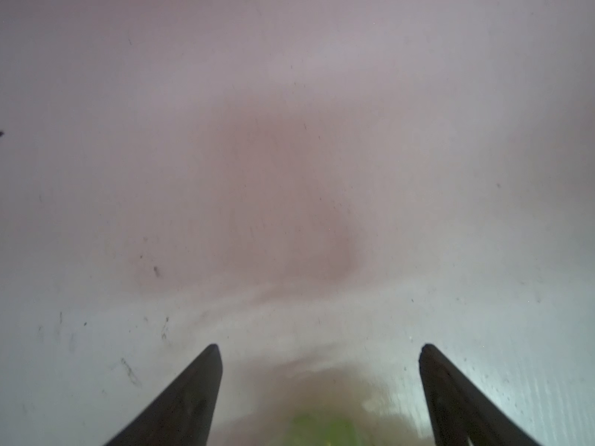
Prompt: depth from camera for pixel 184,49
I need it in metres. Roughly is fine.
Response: 0.15

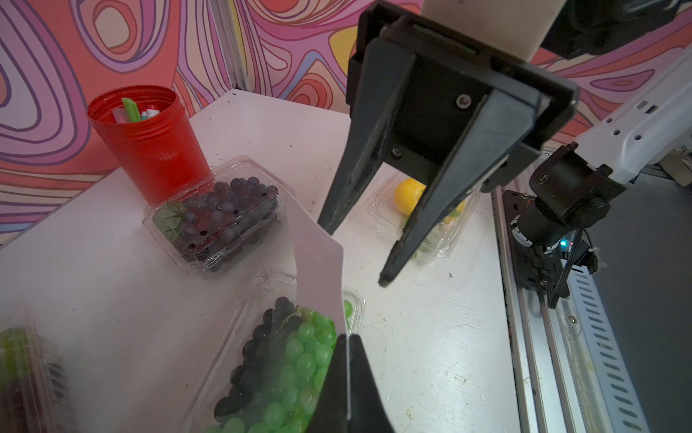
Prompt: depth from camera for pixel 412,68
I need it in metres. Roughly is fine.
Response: 0.10

